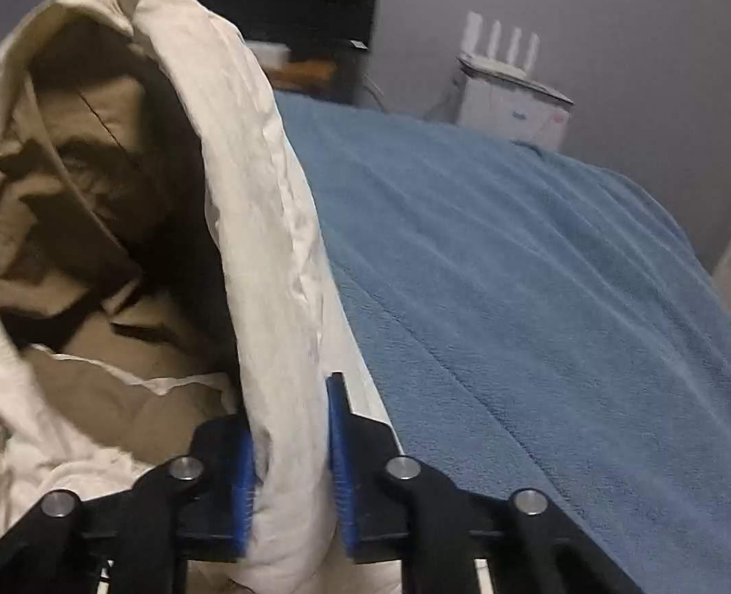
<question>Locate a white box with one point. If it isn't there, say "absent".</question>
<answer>(501, 86)</answer>
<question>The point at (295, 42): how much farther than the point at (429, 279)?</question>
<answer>around 0.804 m</answer>
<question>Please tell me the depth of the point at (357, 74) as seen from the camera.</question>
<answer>around 1.255 m</answer>
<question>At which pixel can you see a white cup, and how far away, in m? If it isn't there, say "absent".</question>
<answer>absent</answer>
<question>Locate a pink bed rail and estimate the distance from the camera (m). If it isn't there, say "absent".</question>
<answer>absent</answer>
